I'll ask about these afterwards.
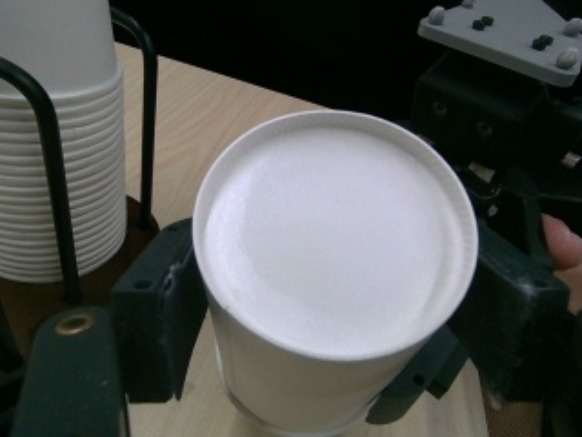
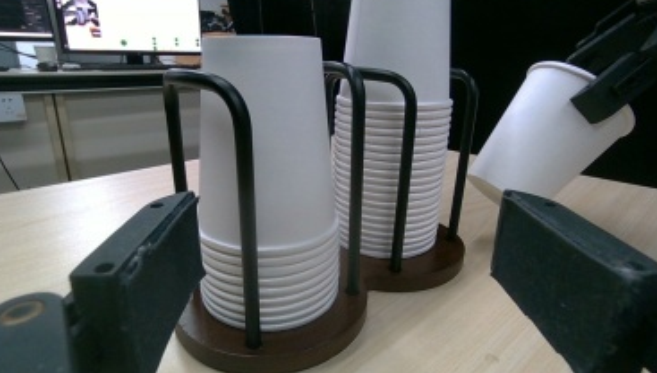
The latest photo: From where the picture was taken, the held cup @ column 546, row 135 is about 10 inches away.
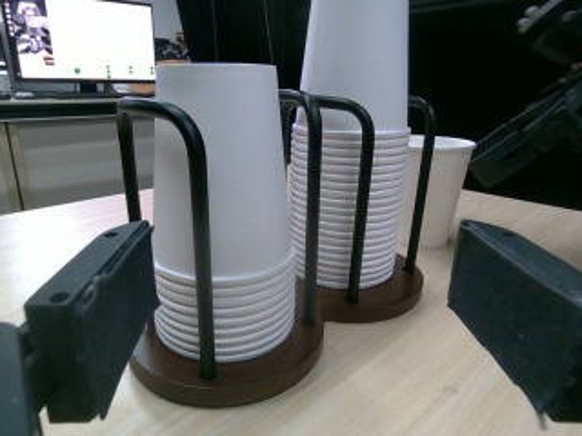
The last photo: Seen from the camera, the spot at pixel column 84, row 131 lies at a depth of 60 inches.
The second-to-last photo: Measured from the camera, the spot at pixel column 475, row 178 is 12 inches away.
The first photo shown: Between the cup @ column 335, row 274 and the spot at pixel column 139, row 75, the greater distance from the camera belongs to the spot at pixel column 139, row 75.
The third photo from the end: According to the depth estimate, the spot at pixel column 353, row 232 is 3 inches from the camera.
